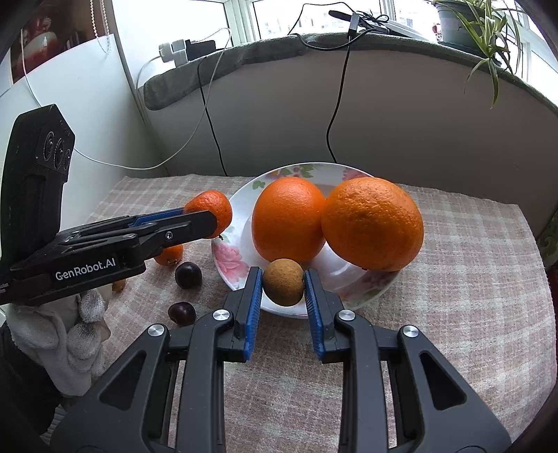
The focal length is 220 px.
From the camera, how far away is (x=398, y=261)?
111 mm

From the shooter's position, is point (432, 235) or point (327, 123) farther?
point (327, 123)

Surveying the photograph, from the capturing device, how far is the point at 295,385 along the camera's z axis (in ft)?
0.394

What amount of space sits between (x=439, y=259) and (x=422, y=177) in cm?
25.0

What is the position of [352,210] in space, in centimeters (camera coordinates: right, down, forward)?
(3.9, -0.5, 11.4)

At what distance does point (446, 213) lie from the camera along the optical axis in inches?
7.87

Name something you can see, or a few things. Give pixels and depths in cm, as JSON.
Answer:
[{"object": "tangerine", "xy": [218, 204], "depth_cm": 15.5}, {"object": "big oranges", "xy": [287, 217], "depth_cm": 15.1}, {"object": "small brown round fruit", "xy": [283, 284], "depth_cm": 10.9}]

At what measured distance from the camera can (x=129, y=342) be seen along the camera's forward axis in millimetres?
150

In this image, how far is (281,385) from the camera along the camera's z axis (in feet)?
0.398

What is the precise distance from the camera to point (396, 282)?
162mm

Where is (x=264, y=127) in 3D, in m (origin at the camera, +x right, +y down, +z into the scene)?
(-0.030, -0.176, 0.380)

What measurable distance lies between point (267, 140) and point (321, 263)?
0.967ft

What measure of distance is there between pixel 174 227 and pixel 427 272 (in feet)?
0.684

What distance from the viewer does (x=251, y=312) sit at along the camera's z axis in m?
0.082

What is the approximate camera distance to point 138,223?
14.2cm

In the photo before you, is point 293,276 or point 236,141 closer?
point 293,276

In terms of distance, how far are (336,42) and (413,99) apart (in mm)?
151

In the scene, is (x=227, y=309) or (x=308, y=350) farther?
(x=308, y=350)
